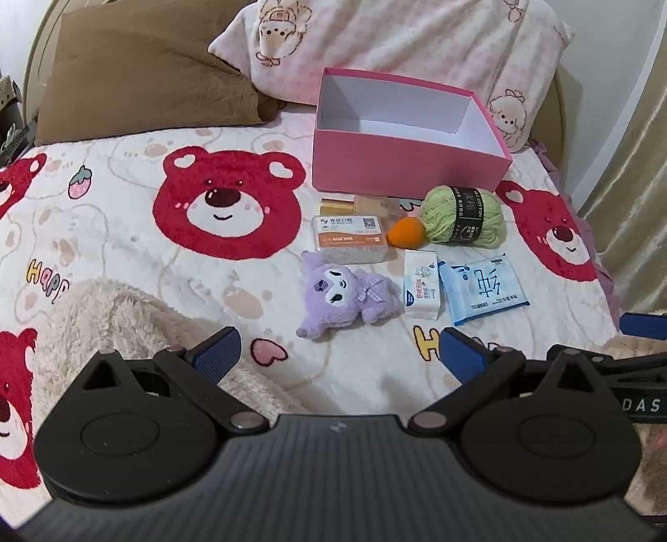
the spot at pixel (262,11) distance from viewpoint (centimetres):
40.0
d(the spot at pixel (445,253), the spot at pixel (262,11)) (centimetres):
50.3
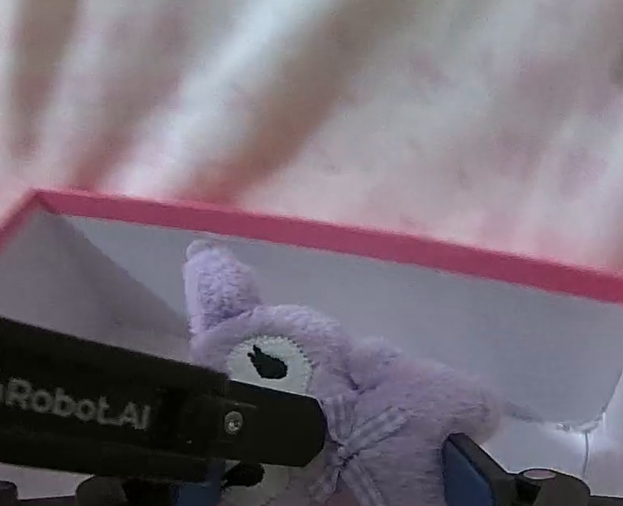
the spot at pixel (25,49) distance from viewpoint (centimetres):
26.1
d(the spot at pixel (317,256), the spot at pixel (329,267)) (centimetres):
0.7
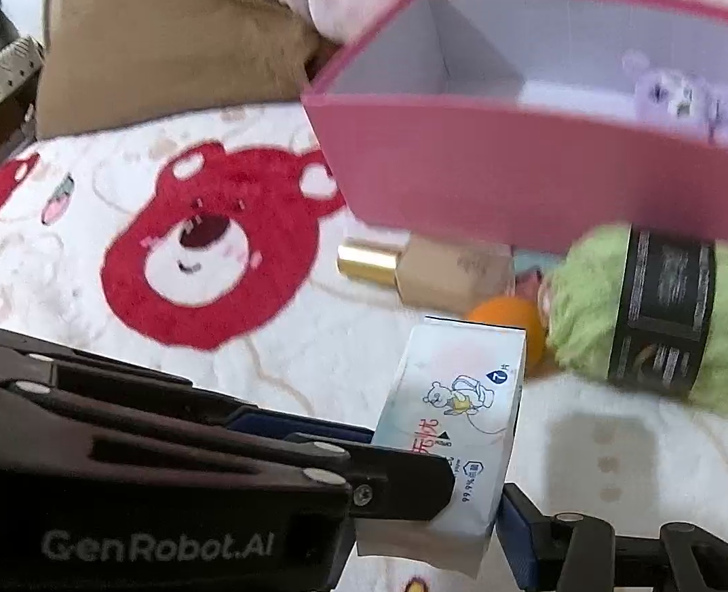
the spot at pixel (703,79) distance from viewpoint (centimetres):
31.6
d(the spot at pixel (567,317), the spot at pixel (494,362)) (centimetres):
8.1
